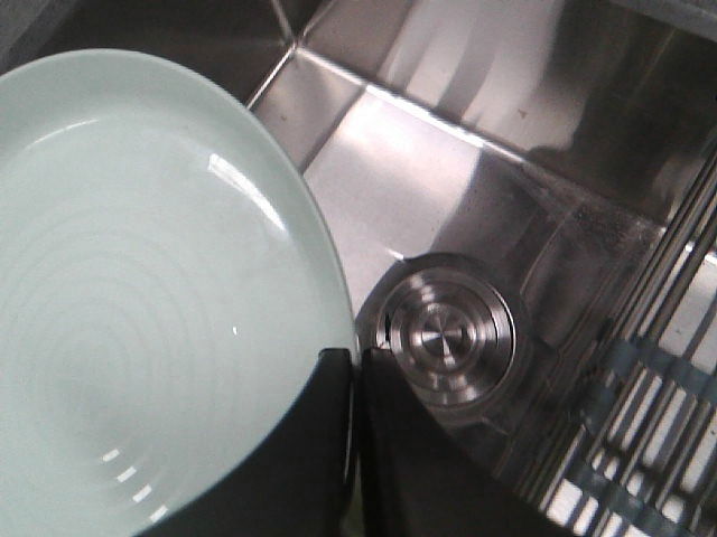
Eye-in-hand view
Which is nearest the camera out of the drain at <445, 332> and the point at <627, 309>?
The point at <627, 309>.
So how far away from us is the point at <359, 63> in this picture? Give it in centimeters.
Approx. 50.6 centimeters.
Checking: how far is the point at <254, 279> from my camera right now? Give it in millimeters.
Approx. 163 millimeters.
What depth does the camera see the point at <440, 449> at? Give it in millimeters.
Approx. 79 millimeters.
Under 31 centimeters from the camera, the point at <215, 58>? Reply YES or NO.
NO.
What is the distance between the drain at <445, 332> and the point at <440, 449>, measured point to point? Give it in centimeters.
Approx. 35.0 centimeters.
